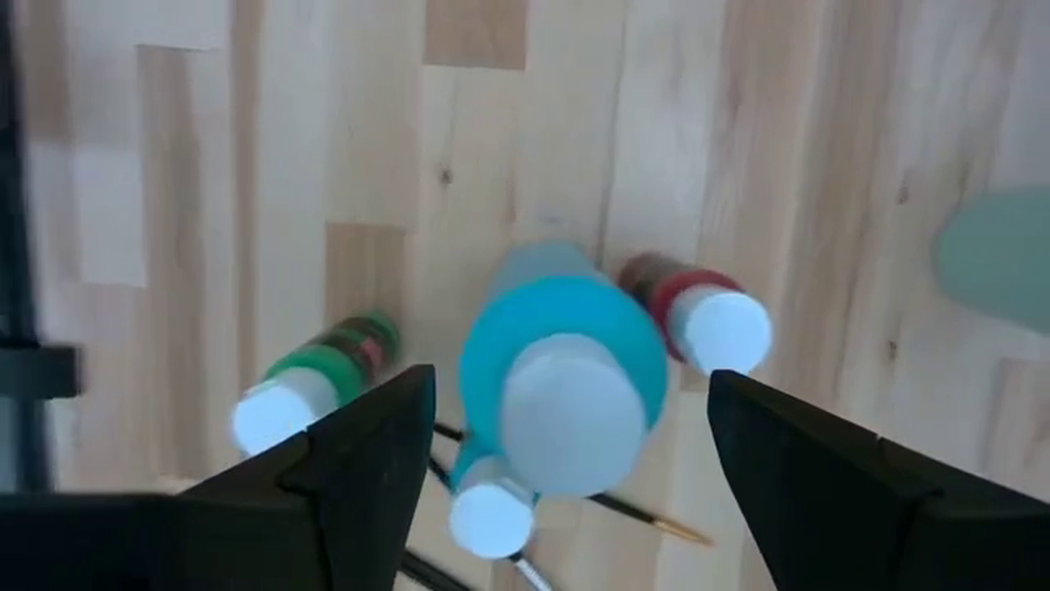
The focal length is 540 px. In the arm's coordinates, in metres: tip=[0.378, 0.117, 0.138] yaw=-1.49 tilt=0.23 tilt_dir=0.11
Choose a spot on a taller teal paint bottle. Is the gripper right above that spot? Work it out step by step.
Taller teal paint bottle: at (563, 363)
Spot straight below the gripper: (577, 388)
Error right in the picture ≈ -0.003 m
Error up in the picture ≈ 0.007 m
Picture right, in the arm's axes = (cos(yaw), sin(yaw)) = (cos(-1.49), sin(-1.49)) = (0.081, -0.997)
Picture up, in the arm's axes = (-sin(yaw), cos(yaw)) = (0.997, 0.081)
Move = error right × picture right + error up × picture up = -0.003 × (0.081, -0.997) + 0.007 × (0.997, 0.081) = (0.007, 0.004) m
New position = tip + move = (0.378, 0.117) + (0.007, 0.004) = (0.385, 0.121) m
Length of the move = √(0.007² + 0.004²) = 0.008 m
Lined up (within 0.02 m)? 0.008 < 0.02, so yes
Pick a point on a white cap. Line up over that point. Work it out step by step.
White cap: at (575, 427)
Spot straight below the gripper: (577, 388)
Error right in the picture ≈ -0.001 m
Error up in the picture ≈ -0.005 m
Picture right, in the arm's axes = (cos(yaw), sin(yaw)) = (cos(-1.49), sin(-1.49)) = (0.081, -0.997)
Picture up, in the arm's axes = (-sin(yaw), cos(yaw)) = (0.997, 0.081)
Move = error right × picture right + error up × picture up = -0.001 × (0.081, -0.997) + (-0.005) × (0.997, 0.081) = (-0.005, 0.001) m
New position = tip + move = (0.378, 0.117) + (-0.005, 0.001) = (0.373, 0.118) m
Length of the move = √((-0.005)² + 0.001²) = 0.005 m
Lined up already (within 0.02 m)? 0.005 < 0.02, so yes
